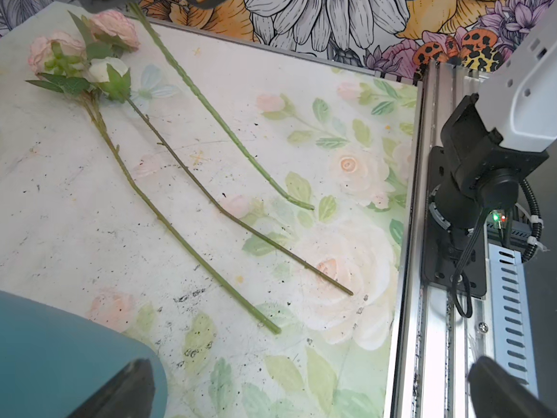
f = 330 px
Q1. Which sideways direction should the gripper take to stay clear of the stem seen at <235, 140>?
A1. right

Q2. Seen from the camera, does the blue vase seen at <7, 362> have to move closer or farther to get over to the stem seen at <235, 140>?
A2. farther

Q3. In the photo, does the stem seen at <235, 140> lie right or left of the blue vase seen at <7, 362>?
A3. right

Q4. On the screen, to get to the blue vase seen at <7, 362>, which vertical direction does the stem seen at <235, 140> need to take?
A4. down

